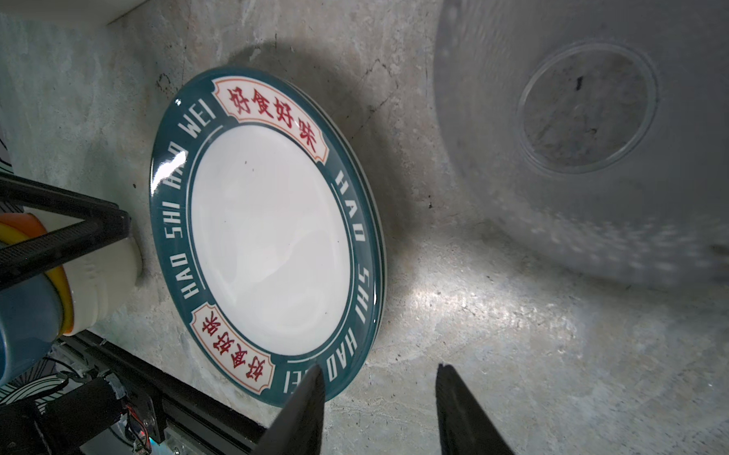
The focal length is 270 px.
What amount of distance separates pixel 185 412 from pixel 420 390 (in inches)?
12.23

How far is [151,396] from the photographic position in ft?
1.14

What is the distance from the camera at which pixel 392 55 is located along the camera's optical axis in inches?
5.32

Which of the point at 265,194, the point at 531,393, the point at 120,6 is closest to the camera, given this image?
the point at 531,393

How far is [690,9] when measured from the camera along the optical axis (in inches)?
3.27

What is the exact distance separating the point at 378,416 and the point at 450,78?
19.7cm

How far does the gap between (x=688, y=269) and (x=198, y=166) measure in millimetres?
272

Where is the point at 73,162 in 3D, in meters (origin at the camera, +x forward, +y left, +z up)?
(0.351, 0.351, 0.074)

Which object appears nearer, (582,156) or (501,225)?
(582,156)

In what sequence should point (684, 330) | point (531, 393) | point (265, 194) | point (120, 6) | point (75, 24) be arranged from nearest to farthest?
point (684, 330), point (531, 393), point (265, 194), point (120, 6), point (75, 24)

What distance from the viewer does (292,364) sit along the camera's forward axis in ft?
0.63

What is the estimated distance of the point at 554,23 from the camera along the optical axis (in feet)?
0.33

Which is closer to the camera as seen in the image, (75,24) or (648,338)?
(648,338)

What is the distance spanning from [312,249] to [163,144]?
0.13 m

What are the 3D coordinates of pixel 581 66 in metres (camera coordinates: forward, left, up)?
(0.099, -0.083, 0.058)

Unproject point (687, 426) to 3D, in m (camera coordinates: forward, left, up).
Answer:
(0.105, -0.132, -0.076)

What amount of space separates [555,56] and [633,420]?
0.15 meters

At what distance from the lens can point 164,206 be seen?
0.22 meters

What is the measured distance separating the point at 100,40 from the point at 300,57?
24.2 cm

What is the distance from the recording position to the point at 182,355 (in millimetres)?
311

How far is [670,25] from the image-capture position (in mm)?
86

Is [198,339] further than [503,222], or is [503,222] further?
[198,339]

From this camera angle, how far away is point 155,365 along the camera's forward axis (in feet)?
1.15
